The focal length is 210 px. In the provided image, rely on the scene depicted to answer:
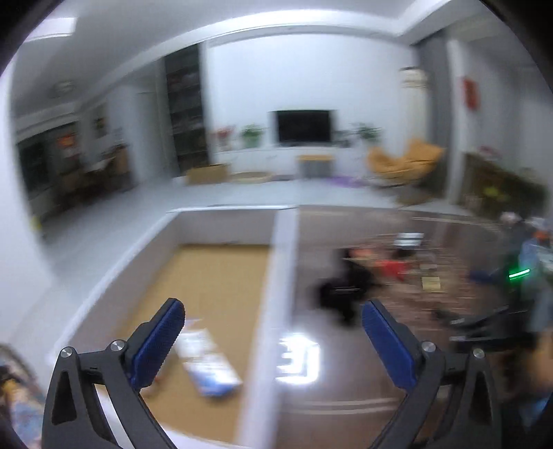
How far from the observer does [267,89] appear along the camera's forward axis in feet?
8.04

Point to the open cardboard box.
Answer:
[277,276]

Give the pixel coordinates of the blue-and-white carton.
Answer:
[207, 363]

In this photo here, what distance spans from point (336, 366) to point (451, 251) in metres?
0.54

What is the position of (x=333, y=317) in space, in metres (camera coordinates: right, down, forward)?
(0.118, 0.150, 0.364)

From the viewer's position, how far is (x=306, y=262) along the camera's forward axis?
1.694ft

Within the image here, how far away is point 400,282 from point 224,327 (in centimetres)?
39.2

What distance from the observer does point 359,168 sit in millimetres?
2650

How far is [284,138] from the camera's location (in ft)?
9.07

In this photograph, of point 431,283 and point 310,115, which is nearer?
point 431,283

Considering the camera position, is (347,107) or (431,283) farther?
(347,107)

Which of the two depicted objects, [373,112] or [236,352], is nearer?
[236,352]

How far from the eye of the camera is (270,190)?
251.2cm

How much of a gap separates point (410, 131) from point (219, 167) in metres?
2.75

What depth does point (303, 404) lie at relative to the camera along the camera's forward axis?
232mm

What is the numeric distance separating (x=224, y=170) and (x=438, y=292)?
276.1cm

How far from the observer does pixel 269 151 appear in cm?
278.4

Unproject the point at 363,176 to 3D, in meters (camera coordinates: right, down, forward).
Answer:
(1.296, -0.850, 2.662)

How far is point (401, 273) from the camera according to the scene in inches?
16.56
